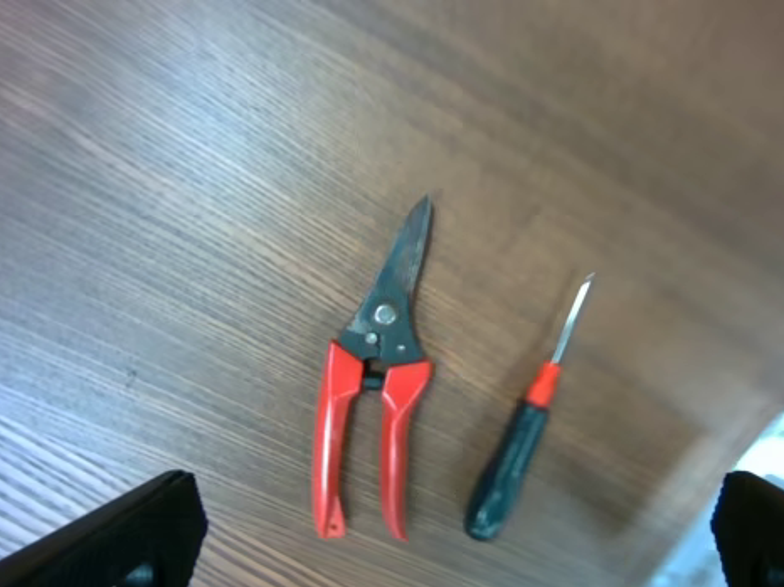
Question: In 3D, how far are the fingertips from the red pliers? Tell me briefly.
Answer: It's 17.8cm.

